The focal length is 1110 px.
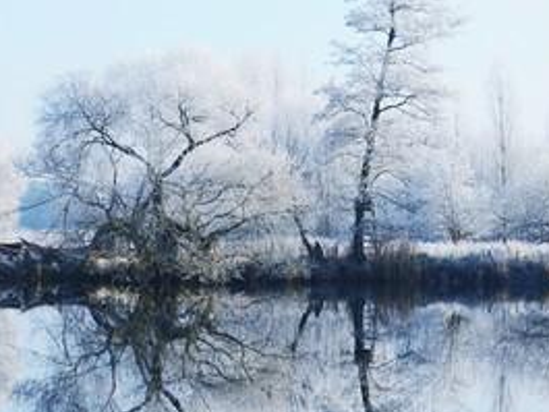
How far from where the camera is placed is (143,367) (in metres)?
13.3

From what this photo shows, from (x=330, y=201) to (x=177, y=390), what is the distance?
2138cm

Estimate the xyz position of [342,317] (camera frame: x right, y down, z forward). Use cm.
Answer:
(123, 204, 2039)

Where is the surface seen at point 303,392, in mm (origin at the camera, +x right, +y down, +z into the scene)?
(305, 2009, 12020)

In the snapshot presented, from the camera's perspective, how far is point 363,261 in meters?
27.3

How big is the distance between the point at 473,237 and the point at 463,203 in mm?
1425

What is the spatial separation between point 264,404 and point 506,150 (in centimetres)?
6144

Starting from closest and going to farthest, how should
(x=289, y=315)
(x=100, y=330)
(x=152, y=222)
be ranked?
(x=100, y=330), (x=289, y=315), (x=152, y=222)

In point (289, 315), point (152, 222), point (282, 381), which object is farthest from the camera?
point (152, 222)

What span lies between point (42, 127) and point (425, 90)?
979cm

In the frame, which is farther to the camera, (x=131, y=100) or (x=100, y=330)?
(x=131, y=100)

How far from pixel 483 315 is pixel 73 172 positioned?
36.2ft

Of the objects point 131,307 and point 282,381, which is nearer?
point 282,381

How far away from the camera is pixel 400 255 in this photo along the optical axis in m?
27.0

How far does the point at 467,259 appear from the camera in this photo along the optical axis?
27.9m

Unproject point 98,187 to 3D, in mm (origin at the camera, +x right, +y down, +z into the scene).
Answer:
(-4347, -462, 27069)

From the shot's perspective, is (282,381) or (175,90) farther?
(175,90)

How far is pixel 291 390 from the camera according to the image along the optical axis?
1209cm

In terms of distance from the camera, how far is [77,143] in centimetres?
2781

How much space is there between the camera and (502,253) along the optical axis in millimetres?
28413

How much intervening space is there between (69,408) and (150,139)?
16661 millimetres

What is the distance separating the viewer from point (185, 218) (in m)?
26.0

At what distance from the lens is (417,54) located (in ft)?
92.4
